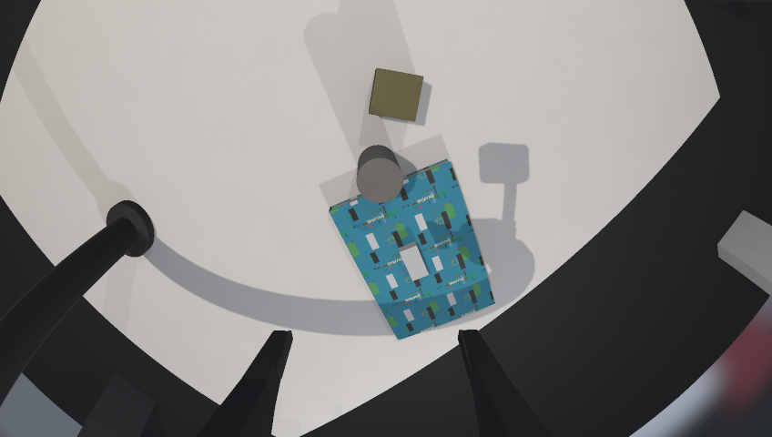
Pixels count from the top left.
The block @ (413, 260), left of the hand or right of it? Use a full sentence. The block @ (413, 260) is positioned to the gripper's right.
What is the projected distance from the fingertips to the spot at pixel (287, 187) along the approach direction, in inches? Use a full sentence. In the gripper's forward direction, the gap from the tips to the spot at pixel (287, 187) measures 12.1 in.
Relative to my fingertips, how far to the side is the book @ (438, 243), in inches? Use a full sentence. The left/right gap between the gripper fingers and the book @ (438, 243) measures 3.1 in right.
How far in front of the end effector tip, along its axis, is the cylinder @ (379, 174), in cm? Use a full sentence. Along where the gripper points, the separation between its tips and the cylinder @ (379, 174) is 23.8 cm.
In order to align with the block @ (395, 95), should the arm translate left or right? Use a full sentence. To grasp the block @ (395, 95), the jaws have to slide right.
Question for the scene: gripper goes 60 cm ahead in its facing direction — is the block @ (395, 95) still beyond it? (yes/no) no
